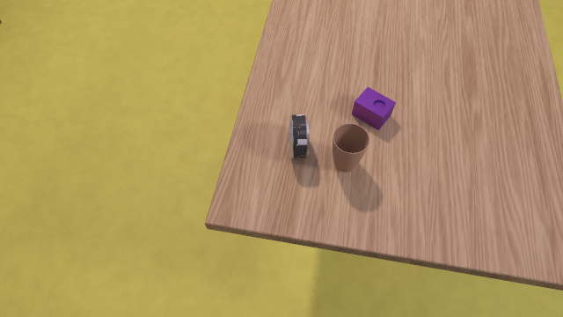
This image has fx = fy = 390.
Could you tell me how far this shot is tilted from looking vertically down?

Roughly 31°

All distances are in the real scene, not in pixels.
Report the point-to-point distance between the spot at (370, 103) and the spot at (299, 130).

Roughly 7.1 in

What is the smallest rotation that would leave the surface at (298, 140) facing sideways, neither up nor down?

Roughly 46°

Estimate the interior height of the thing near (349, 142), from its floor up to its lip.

Roughly 3.3 in

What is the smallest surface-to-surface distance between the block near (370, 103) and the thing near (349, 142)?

Roughly 3.1 in

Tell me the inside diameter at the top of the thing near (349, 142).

Roughly 2.5 in

